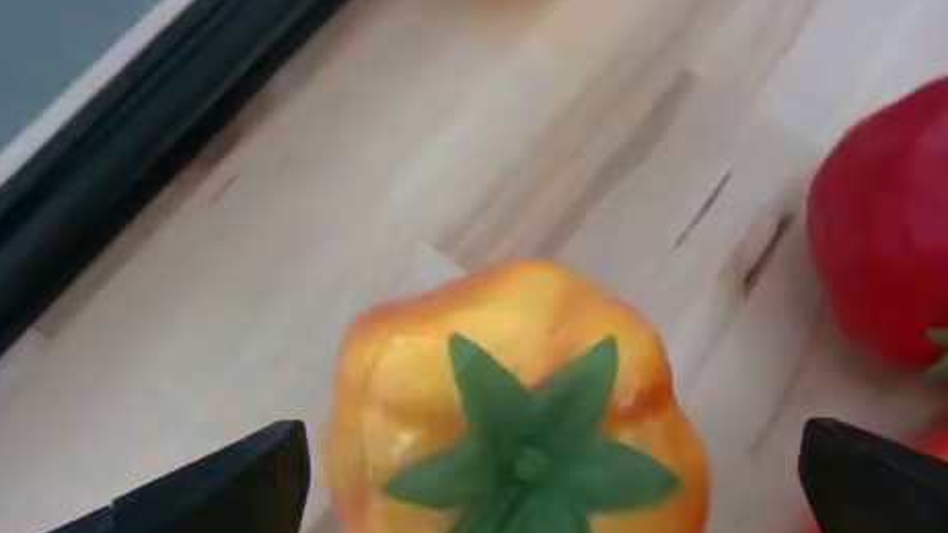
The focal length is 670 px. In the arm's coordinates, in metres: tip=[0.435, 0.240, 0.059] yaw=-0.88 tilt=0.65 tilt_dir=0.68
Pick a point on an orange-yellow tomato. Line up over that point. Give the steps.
Orange-yellow tomato: pixel (517, 466)
Where the gripper would land: (553, 458)
Error right in the image ≈ -0.006 m
Error up in the image ≈ -0.001 m
Image right, in the arm's axes = (cos(yaw), sin(yaw)) = (cos(-0.88), sin(-0.88)) = (0.637, -0.771)
Image up, in the arm's axes = (-sin(yaw), cos(yaw)) = (0.771, 0.637)
Move = error right × image right + error up × image up = -0.006 × (0.637, -0.771) + (-0.001) × (0.771, 0.637) = (-0.005, 0.004) m
New position = tip + move = (0.435, 0.240) + (-0.005, 0.004) = (0.430, 0.244) m
Length of the move = √((-0.005)² + 0.004²) = 0.006 m
Lined up to begin with (within 0.02 m)? 0.006 < 0.02, so yes
